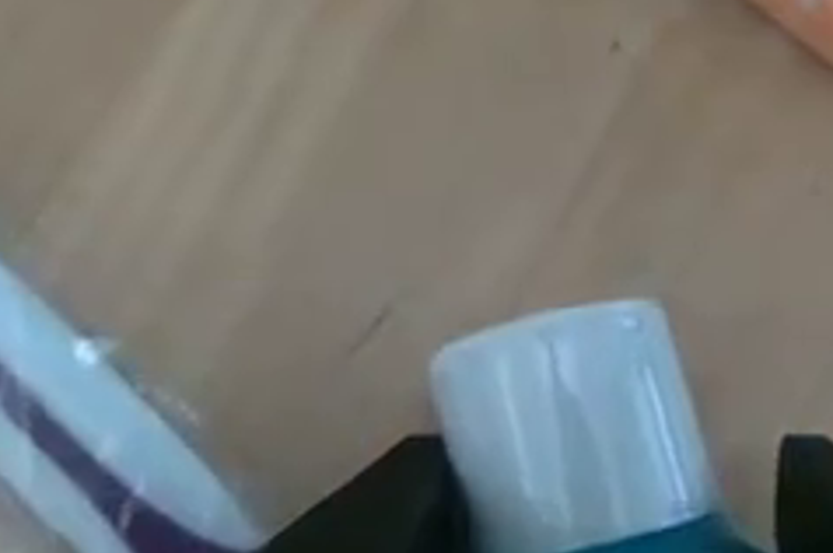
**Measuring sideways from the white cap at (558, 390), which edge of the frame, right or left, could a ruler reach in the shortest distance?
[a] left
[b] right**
b

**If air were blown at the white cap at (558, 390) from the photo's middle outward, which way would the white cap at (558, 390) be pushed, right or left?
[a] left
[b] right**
b

